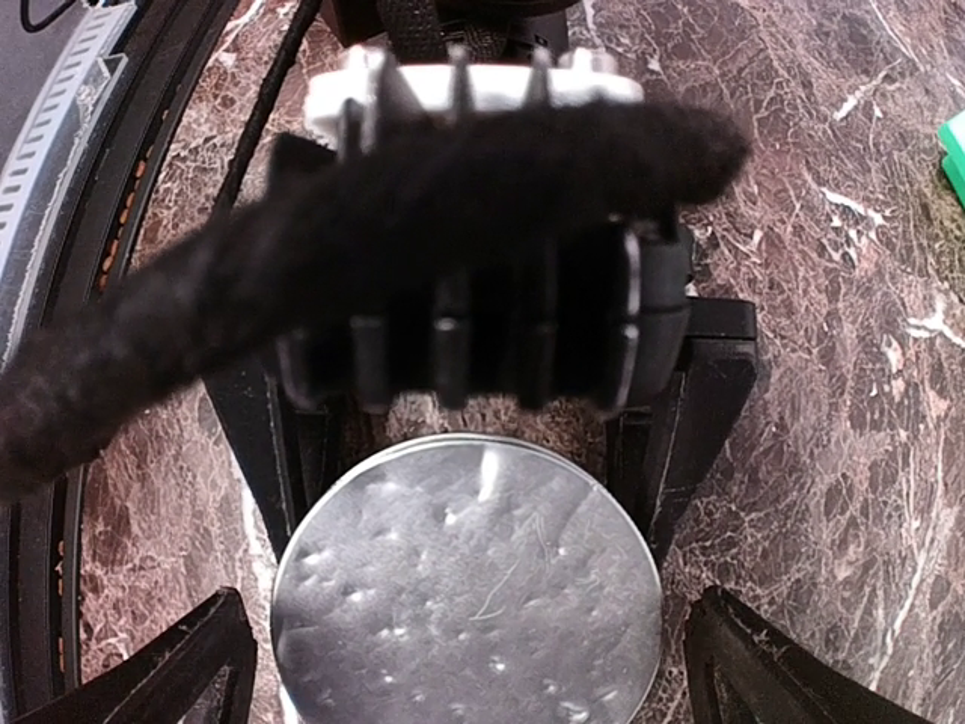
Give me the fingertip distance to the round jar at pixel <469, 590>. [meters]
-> 0.008m.
